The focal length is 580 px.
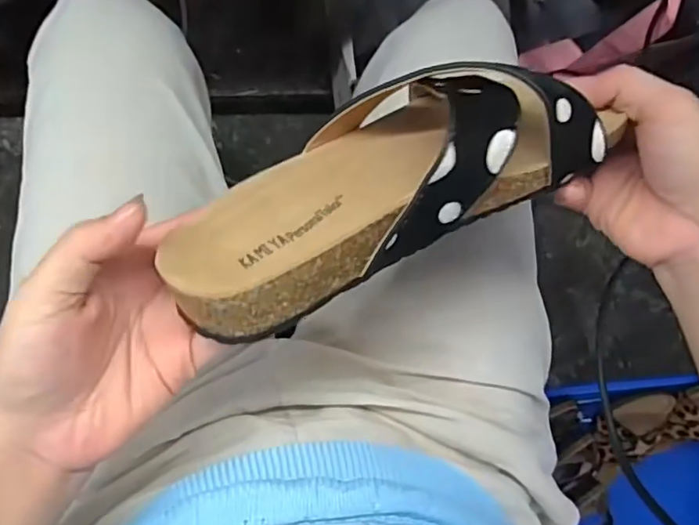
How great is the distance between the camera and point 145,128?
1.304 feet

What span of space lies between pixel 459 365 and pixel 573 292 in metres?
0.639

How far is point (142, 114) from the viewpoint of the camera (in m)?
0.397

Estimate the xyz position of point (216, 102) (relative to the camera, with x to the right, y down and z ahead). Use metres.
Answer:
(-0.201, -0.242, 0.878)

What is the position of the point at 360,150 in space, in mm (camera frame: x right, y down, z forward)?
(5, -56, 289)

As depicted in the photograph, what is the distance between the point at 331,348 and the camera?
427 millimetres

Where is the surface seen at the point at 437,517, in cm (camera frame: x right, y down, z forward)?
(4.6, 13.4, 30.5)

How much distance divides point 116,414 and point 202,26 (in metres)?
0.754

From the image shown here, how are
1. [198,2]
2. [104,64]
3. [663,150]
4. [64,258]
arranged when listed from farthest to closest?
[198,2] → [104,64] → [663,150] → [64,258]

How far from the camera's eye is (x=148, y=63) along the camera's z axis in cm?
40.2

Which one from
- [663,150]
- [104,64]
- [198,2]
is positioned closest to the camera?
[663,150]

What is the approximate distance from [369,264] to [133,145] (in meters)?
0.230

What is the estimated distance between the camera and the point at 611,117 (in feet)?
0.944

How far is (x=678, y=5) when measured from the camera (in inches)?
20.26

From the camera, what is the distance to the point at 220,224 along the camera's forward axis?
25.4 centimetres

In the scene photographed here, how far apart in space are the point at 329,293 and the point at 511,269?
0.706ft

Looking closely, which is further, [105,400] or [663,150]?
[663,150]

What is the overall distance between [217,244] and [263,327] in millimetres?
45

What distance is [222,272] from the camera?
24.4cm

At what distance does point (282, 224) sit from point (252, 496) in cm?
14.5

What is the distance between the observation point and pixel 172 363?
0.850ft

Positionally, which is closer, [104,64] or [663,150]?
[663,150]

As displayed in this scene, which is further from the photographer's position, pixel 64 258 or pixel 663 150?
pixel 663 150
